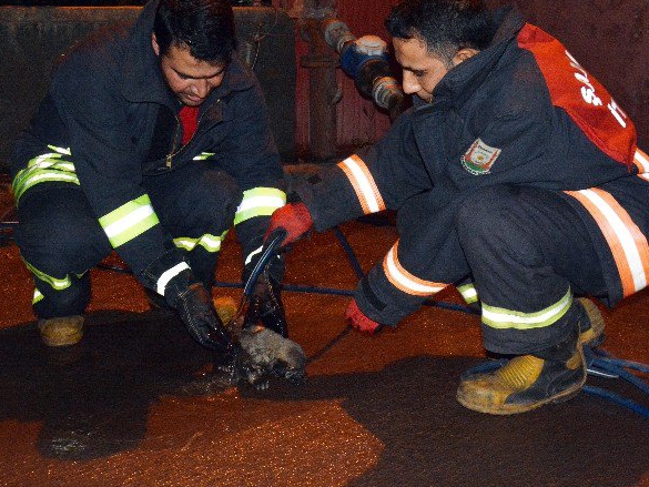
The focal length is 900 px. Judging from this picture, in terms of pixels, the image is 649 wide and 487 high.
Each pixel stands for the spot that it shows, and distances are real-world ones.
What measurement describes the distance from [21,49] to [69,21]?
1.06ft

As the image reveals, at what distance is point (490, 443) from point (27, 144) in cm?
194

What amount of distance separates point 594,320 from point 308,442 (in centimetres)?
115

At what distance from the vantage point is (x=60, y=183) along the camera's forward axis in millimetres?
3167

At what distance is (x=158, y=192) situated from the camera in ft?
11.1

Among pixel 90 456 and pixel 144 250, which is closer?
pixel 90 456

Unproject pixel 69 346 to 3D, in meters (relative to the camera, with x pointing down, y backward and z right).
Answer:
(0.36, -3.22, -0.89)

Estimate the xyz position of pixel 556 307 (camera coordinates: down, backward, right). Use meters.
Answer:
(0.19, -2.59, 0.67)

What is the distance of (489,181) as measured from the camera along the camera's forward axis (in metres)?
2.61

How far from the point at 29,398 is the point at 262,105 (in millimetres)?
1290

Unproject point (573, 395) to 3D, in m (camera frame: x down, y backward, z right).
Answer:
(0.46, -2.75, 0.76)

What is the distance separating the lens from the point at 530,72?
2.59 metres

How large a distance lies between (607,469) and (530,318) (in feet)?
1.48

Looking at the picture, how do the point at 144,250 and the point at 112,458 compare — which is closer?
the point at 112,458

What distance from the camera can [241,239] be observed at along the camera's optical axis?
3273mm

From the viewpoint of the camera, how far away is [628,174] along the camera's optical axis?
2.71 meters

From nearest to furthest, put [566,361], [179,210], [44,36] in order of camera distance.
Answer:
[566,361]
[179,210]
[44,36]

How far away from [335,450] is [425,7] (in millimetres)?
1304

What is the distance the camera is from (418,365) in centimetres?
306

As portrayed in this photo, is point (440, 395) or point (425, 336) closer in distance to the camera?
point (440, 395)

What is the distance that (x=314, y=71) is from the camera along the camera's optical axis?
5.98 meters

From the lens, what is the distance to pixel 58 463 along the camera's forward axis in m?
2.40

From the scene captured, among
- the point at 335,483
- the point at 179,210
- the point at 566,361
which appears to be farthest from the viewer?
the point at 179,210
